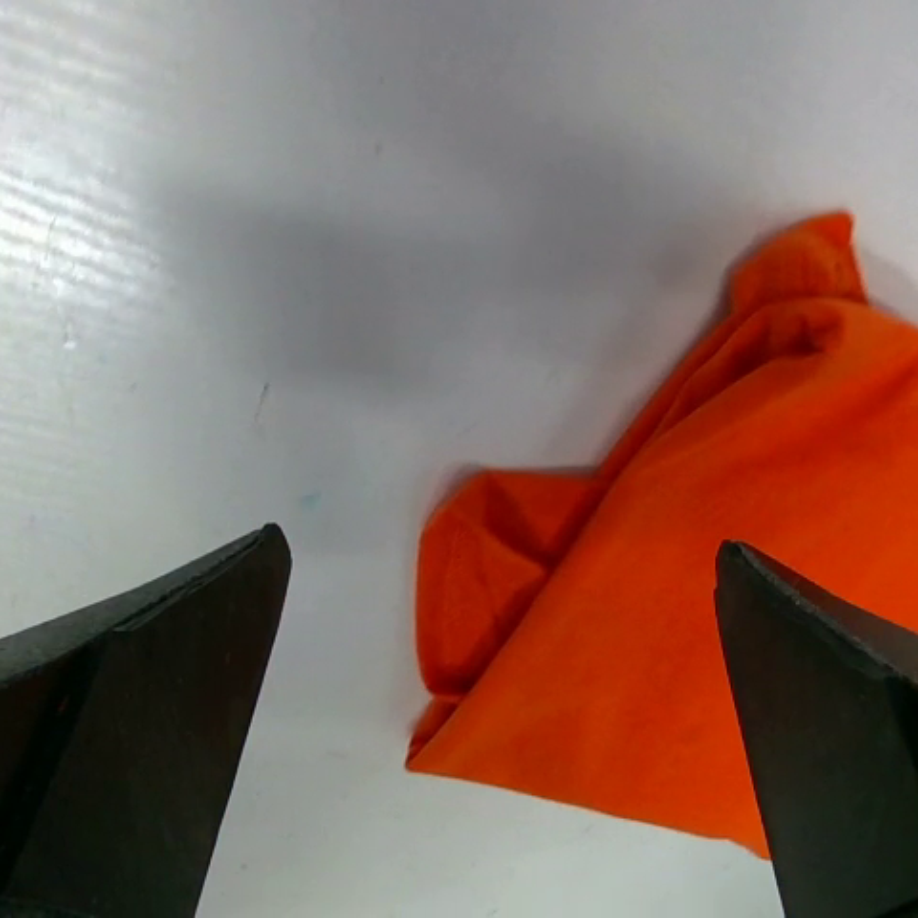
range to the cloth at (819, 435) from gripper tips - 12 centimetres
